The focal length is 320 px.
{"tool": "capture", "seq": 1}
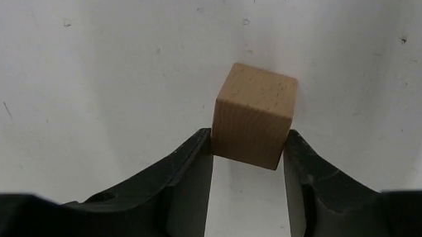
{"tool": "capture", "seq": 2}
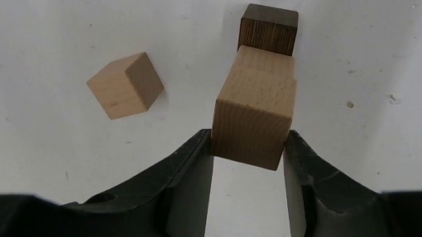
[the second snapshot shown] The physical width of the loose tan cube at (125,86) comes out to 1.6 inches.
